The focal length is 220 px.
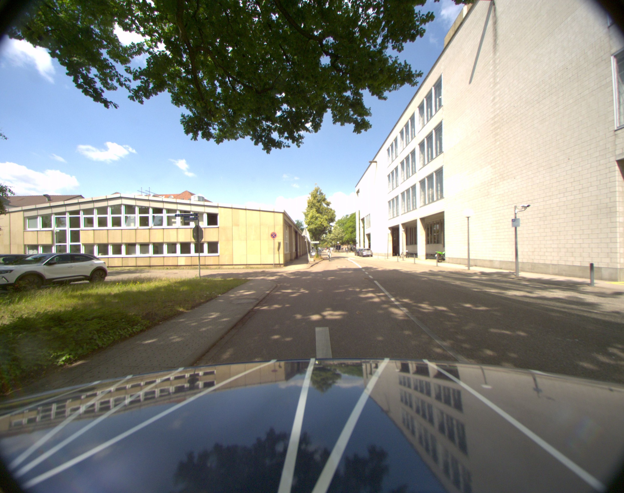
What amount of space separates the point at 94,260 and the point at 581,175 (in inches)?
891

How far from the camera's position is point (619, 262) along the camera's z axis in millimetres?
8517

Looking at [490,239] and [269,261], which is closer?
[490,239]

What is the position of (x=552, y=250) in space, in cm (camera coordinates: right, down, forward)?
(1190, 6, 1092)

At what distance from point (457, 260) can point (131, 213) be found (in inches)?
1148

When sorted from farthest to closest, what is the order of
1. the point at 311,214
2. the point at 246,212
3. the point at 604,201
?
the point at 311,214 → the point at 246,212 → the point at 604,201

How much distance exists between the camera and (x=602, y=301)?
660 cm

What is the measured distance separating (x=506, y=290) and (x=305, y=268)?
12862 millimetres

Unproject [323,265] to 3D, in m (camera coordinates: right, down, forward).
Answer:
(0.99, 1.64, 21.19)

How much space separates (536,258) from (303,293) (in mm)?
12759

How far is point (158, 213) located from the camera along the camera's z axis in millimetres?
23668

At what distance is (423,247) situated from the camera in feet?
81.0

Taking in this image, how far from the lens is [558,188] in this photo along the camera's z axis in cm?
1061

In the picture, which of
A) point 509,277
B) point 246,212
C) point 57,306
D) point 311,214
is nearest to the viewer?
point 57,306

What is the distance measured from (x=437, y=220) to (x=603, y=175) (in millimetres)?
18040

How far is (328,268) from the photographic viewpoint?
62.3 ft

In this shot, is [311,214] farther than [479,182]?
Yes

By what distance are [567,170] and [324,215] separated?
25061 millimetres

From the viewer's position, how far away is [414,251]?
106 feet

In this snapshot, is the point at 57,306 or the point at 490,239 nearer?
the point at 57,306

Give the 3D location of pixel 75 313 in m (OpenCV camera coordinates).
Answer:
(-5.48, 1.48, 5.05)

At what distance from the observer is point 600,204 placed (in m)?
9.01

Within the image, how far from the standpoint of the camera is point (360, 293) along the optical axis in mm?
8078
